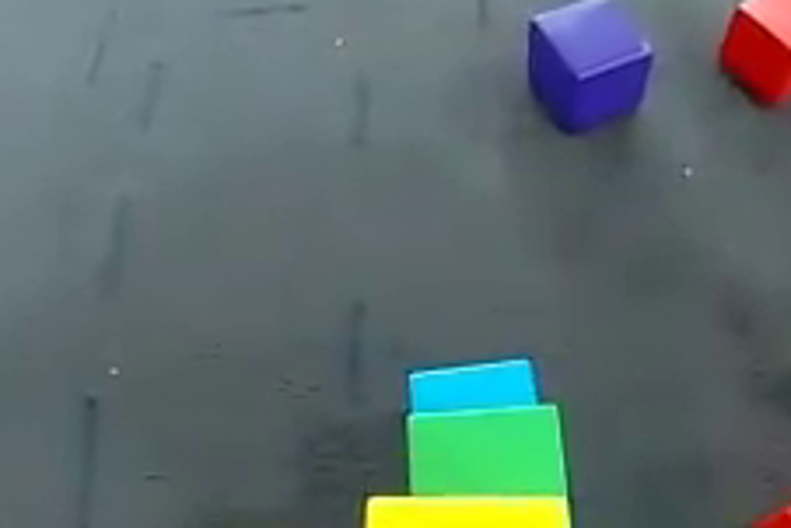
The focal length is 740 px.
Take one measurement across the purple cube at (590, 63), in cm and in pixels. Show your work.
Actual span ≈ 4.2 cm
Edges: (570, 3), (609, 119)
Apparent span = √((609 - 570)² + (119 - 3)²) = 122 px
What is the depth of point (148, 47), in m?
0.275
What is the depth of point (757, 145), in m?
0.252
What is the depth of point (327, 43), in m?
0.273
